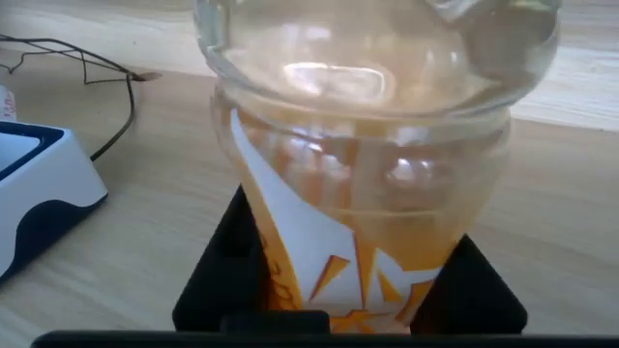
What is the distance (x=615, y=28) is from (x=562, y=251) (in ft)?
0.820

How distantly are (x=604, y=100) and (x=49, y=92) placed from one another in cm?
76.8

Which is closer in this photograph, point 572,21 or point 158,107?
point 572,21

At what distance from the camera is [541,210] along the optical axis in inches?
10.56

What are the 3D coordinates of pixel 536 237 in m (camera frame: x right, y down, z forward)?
(0.180, 0.050, 0.246)

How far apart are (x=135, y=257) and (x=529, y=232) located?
1.026 ft

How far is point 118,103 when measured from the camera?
0.458m

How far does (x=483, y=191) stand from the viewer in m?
0.284

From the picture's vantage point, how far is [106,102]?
46.2 centimetres

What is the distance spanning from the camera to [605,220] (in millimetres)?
254

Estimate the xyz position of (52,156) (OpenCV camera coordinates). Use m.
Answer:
(-0.185, -0.013, 0.225)

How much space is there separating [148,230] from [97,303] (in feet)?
0.208

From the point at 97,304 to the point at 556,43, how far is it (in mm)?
489

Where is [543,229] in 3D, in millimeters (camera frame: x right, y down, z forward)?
(189, 45, 251)

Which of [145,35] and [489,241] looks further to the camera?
[145,35]

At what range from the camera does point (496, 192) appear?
0.286m

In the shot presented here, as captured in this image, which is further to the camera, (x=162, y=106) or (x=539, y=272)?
(x=162, y=106)

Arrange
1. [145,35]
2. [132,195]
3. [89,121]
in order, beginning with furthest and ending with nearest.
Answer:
1. [145,35]
2. [89,121]
3. [132,195]

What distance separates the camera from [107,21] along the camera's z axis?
21.81 inches

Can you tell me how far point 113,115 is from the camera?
42.8 cm

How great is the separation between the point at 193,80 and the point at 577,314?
542 mm

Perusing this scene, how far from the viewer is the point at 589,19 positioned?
31.9cm

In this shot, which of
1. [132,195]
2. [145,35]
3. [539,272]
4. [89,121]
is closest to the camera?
[539,272]
